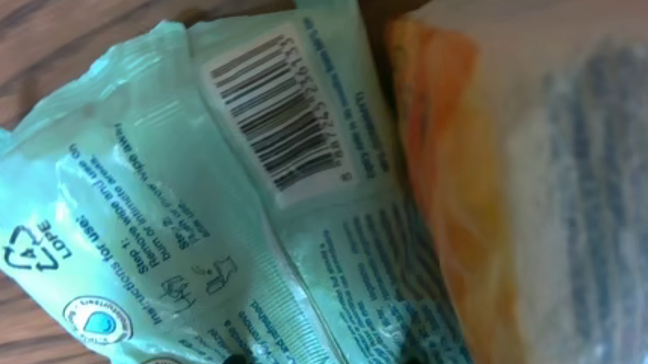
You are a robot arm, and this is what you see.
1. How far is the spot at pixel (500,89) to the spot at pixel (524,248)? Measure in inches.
0.8 in.
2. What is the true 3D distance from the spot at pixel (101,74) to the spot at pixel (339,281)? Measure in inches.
2.3 in.
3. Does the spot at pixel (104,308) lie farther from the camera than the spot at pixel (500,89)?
Yep.
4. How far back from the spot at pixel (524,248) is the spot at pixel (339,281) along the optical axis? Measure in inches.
1.0 in.
